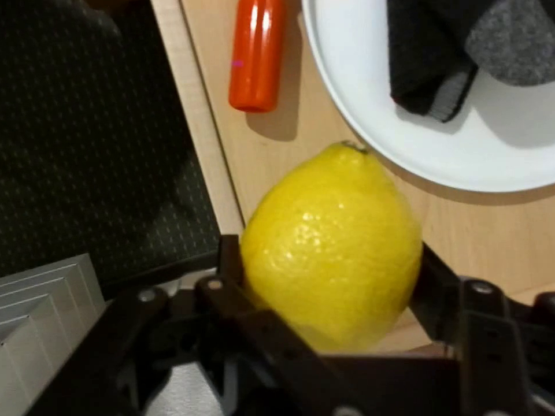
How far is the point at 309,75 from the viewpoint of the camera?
26.9 centimetres

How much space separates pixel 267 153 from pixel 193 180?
753 millimetres

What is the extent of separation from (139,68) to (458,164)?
838 mm

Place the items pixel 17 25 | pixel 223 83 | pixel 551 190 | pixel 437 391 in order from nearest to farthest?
pixel 437 391
pixel 223 83
pixel 551 190
pixel 17 25

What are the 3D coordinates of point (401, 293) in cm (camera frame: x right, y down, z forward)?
(4.0, 2.8, 14.2)

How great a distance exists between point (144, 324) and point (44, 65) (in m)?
1.007

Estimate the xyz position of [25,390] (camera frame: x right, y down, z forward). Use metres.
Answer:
(-0.305, 0.222, 0.493)

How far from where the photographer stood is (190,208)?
1015 mm

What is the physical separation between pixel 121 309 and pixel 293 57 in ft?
0.678

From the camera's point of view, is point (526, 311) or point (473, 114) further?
point (473, 114)

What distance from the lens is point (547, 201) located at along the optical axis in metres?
0.302

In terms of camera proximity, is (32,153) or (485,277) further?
(32,153)

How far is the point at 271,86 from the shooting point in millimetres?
238

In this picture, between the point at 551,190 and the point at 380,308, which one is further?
the point at 551,190

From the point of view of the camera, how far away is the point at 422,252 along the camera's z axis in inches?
5.98

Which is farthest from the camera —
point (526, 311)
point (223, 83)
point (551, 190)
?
point (551, 190)

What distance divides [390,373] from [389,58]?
0.205 meters

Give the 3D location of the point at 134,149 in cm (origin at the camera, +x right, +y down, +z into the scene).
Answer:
(-33.5, -13.7, 97.6)

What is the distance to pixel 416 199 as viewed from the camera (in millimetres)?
294

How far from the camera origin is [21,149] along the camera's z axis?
3.091 ft

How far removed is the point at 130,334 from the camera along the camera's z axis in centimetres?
9.6

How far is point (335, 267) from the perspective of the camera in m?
0.133

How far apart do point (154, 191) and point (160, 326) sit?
935mm
